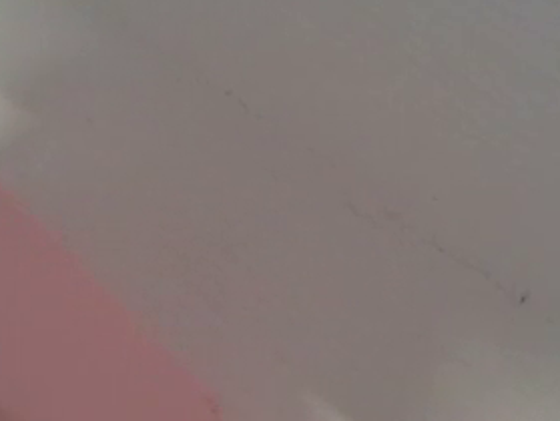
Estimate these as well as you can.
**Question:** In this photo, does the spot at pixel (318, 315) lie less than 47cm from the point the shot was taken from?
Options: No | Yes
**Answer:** Yes

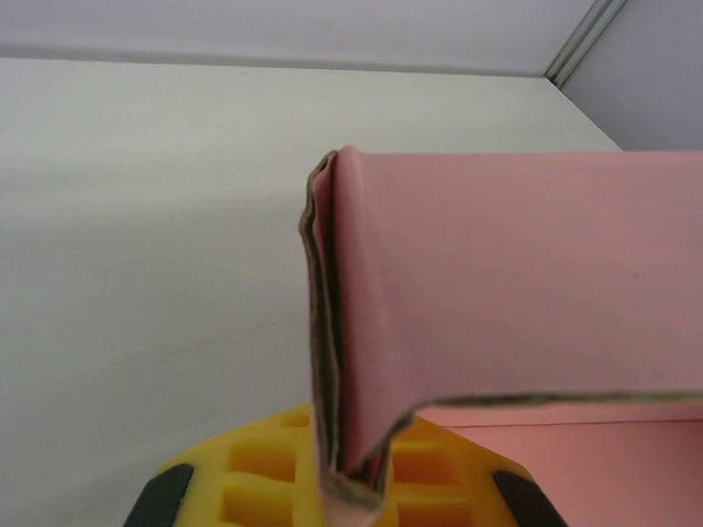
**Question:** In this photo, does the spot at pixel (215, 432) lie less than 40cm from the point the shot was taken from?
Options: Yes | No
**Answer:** Yes

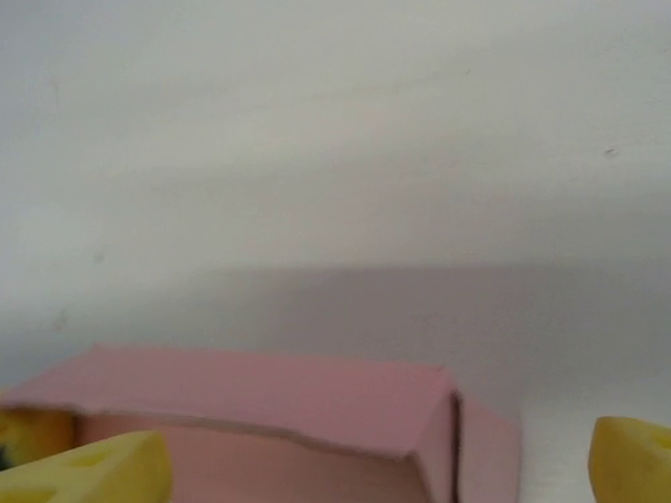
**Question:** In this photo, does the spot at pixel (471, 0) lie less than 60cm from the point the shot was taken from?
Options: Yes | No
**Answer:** Yes

